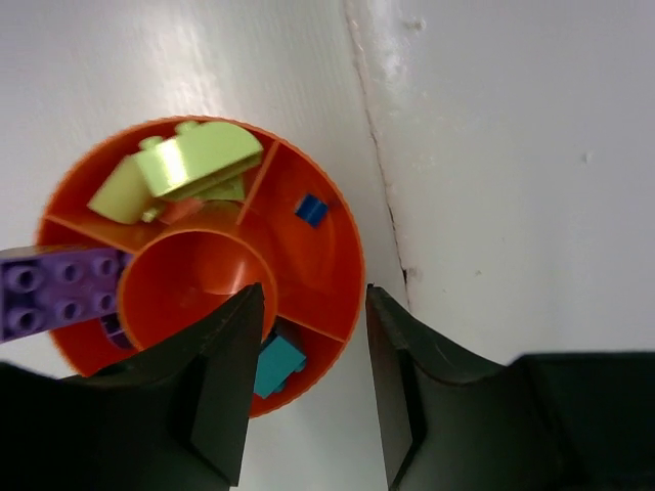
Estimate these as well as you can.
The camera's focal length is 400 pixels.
Current distance from fingertips to the orange tray at pixel (189, 263)? Measure in centimeters.
Answer:
About 10.7 cm
From the camera, how far is the blue lego at pixel (312, 209)? Measure in centimeters.
Answer:
About 24.5 cm
Relative to the gripper, how far over to the left or right is the blue lego at pixel (312, 209)? Measure in centimeters.
Answer:
Left by 0.4 cm
